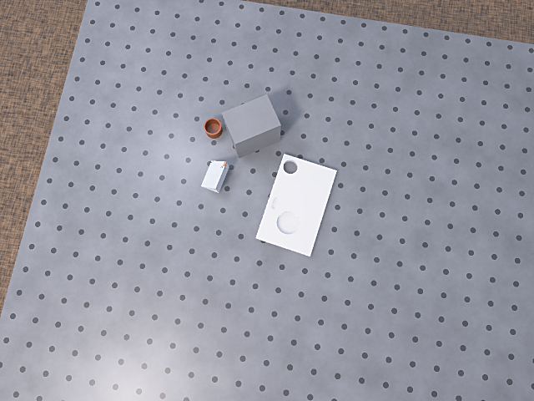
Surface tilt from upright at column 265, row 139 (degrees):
0
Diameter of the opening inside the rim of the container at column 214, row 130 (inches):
1.0
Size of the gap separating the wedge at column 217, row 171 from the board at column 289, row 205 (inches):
3.3
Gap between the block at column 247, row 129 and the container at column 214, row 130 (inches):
0.3
